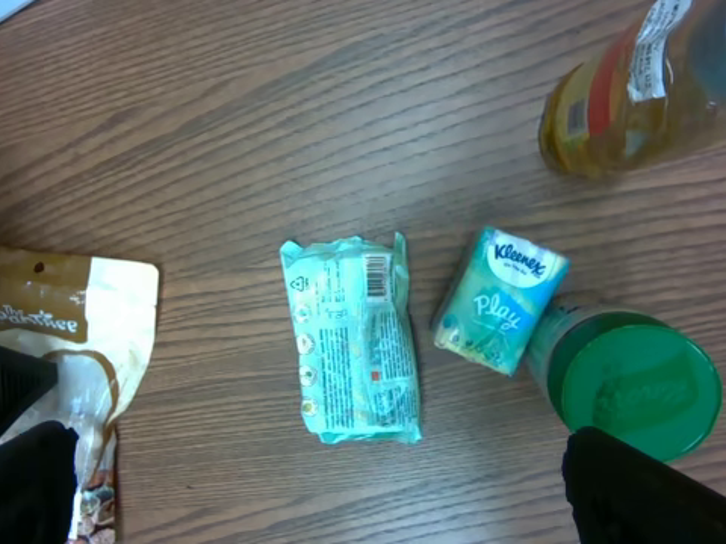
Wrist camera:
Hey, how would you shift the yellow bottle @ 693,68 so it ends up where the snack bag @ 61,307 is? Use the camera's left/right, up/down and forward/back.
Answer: left: 301 mm, then down: 87 mm, then forward: 203 mm
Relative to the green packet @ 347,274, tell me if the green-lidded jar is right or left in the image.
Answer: right
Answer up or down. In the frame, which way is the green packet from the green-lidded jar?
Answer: up
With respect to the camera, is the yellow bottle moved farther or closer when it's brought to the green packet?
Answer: farther
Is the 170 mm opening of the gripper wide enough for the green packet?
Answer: yes
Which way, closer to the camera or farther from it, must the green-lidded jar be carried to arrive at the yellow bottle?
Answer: closer
